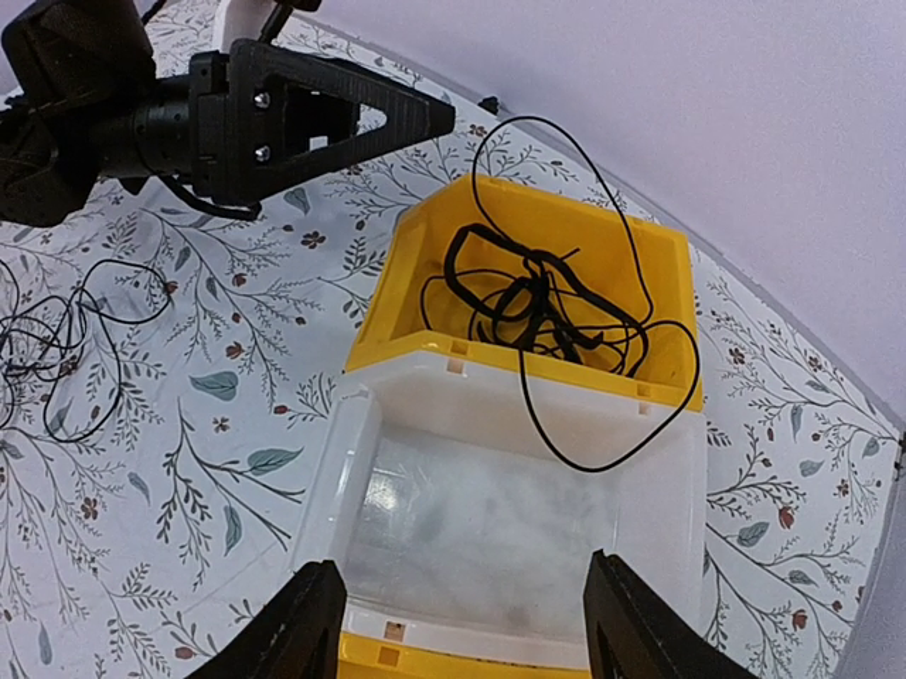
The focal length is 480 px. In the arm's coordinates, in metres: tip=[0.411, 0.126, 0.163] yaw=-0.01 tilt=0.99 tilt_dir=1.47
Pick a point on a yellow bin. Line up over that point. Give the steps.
Yellow bin: at (542, 219)
Going straight down, the gripper lands at: (423, 592)
Offset right in the image ≈ 0.065 m
Offset up in the image ≈ 0.197 m
Image right, in the arm's axes = (cos(yaw), sin(yaw)) = (cos(-0.01), sin(-0.01)) = (1.000, -0.010)
Image up, in the arm's axes = (-sin(yaw), cos(yaw)) = (0.010, 1.000)
Move = offset right · image right + offset up · image up = 0.065 · (1.000, -0.010) + 0.197 · (0.010, 1.000) = (0.067, 0.196) m
Goal = tip + move = (0.411, 0.126) + (0.067, 0.196) = (0.478, 0.322) m
Length of the move = √(0.067² + 0.196²) = 0.207 m
Already lined up (within 0.02 m)? 0.207 ≥ 0.02, so no
